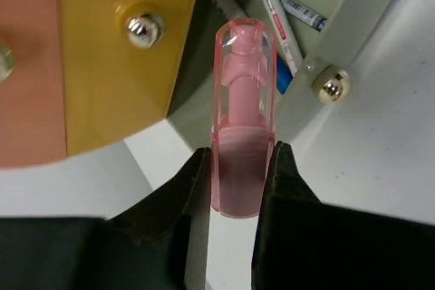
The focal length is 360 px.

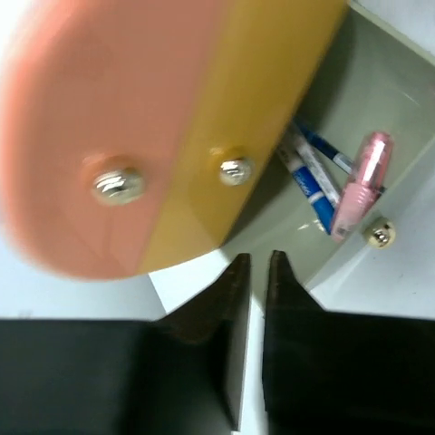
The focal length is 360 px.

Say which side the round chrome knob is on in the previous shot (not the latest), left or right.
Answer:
right
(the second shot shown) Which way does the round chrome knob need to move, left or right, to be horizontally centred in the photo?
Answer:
right
